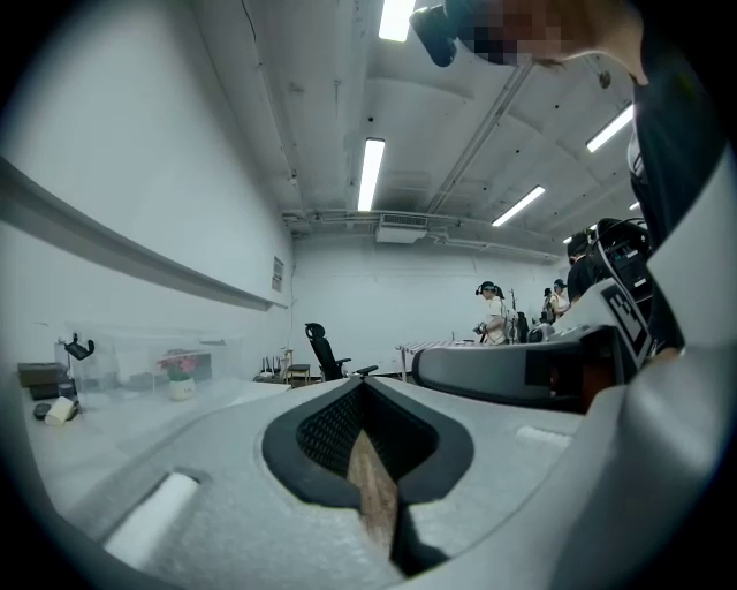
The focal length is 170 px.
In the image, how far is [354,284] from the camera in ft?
11.772

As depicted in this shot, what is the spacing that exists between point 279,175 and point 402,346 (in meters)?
3.013

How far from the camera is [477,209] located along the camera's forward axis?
138.42 inches

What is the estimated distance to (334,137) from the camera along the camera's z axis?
70.14 inches

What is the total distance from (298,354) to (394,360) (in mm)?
1905

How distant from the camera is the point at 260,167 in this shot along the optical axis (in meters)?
1.854

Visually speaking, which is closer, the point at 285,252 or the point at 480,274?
the point at 285,252

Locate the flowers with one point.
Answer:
(177, 367)

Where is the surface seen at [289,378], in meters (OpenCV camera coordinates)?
(-1.295, 1.539, 2.715)

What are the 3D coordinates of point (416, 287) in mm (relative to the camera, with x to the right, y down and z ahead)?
(1138, -65, 3698)

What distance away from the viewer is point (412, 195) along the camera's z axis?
3047 mm

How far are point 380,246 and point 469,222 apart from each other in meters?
2.305

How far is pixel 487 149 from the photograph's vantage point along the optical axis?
6.456 ft

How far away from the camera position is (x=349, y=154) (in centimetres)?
191.7

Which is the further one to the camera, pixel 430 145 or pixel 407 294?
pixel 407 294

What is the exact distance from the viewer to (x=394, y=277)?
370.0 cm

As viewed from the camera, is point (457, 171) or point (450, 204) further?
point (450, 204)

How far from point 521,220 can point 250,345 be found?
6.441 m
